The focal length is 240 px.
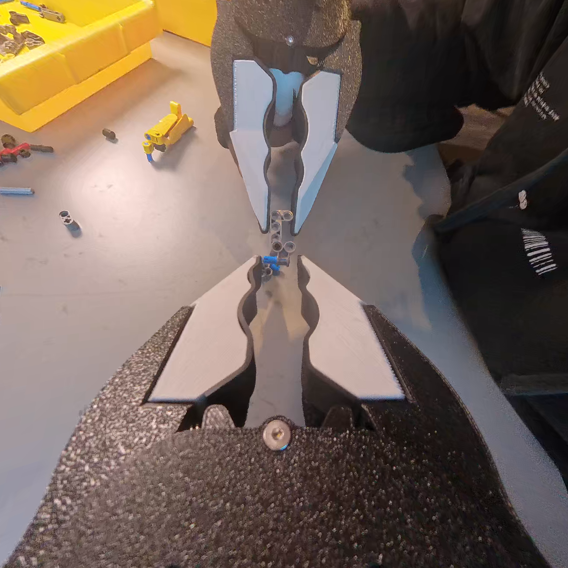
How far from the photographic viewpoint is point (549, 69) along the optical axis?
0.178m

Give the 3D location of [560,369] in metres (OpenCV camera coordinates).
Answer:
(0.165, 0.051, 0.142)

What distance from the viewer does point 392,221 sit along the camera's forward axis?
24.7 centimetres

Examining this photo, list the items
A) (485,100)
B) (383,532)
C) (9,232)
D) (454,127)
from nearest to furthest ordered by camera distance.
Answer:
(383,532), (9,232), (485,100), (454,127)

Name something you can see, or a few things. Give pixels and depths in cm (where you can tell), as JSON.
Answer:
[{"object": "grey connector", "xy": [69, 219], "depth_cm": 18.8}, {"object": "small grey beam assembly", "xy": [280, 236]}, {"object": "small black pin", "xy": [109, 134], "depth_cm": 23.5}, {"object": "yellow bin", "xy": [77, 70], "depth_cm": 22.2}, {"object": "grey table", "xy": [129, 276], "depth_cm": 18.3}]

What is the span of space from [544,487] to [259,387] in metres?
0.203

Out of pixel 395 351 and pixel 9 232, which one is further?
pixel 9 232

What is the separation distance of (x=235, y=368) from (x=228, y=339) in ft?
0.042

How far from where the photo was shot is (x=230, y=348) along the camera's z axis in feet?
0.254

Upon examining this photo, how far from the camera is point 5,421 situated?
13.6cm

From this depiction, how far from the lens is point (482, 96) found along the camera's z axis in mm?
278

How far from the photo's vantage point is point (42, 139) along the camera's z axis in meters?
0.227

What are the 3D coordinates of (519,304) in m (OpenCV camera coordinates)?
(0.160, 0.014, 0.162)

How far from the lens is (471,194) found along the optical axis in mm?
234

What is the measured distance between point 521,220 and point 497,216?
1.5 centimetres

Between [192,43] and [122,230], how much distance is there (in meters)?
0.327

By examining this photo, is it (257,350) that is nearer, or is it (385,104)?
(257,350)

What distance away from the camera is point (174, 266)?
19.2cm
